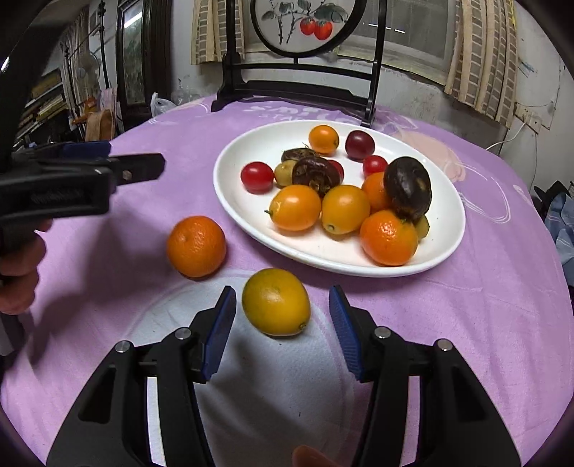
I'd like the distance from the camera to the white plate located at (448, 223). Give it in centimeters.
16.4 cm

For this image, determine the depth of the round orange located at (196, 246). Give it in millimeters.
136 mm

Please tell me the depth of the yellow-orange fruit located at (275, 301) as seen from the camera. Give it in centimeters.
10.9 cm

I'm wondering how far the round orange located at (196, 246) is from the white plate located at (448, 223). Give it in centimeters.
21.3 cm

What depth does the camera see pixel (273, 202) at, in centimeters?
15.7 cm

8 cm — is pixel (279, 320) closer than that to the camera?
No

